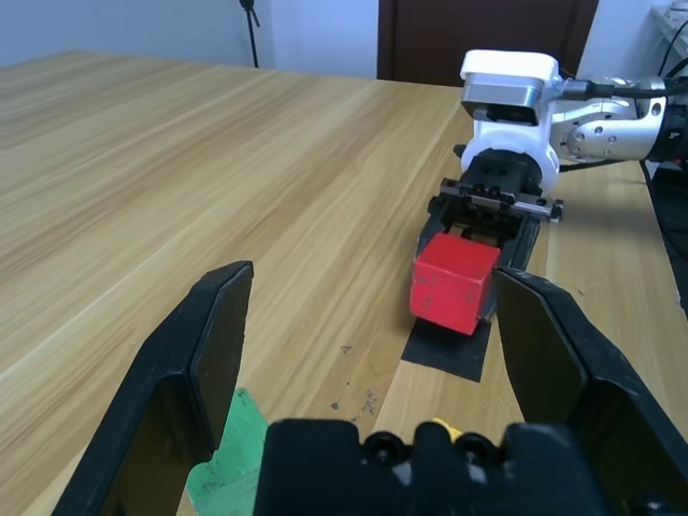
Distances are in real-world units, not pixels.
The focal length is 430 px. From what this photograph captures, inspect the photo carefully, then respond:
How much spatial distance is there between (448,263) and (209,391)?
0.187m

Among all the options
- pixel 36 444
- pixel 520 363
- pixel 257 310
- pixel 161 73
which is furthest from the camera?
pixel 161 73

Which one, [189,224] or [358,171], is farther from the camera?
[358,171]

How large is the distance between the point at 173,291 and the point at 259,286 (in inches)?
2.61

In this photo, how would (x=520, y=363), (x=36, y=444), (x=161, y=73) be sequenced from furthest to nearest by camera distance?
(x=161, y=73), (x=36, y=444), (x=520, y=363)

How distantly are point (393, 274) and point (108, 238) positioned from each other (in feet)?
0.868

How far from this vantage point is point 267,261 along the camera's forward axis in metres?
0.354

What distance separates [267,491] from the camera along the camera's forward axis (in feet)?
0.178

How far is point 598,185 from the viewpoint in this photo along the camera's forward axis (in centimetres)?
43.8

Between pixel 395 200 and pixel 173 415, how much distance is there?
1.221 feet

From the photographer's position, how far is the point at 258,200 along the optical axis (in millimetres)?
436

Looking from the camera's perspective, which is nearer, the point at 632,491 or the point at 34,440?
the point at 632,491

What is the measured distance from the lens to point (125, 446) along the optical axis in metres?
0.064

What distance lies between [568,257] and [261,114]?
49.2cm

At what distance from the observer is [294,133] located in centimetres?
58.3

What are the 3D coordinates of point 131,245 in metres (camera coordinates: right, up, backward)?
(-0.188, 0.014, -0.377)

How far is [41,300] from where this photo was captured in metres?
0.320

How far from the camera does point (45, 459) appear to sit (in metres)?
0.219

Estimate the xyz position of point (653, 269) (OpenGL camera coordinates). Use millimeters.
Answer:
(247, -6, -327)

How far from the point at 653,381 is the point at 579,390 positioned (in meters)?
0.227

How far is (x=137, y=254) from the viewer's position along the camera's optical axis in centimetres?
36.7

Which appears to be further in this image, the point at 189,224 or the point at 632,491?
the point at 189,224

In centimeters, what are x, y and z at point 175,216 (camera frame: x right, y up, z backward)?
(-16.3, 4.4, -41.4)
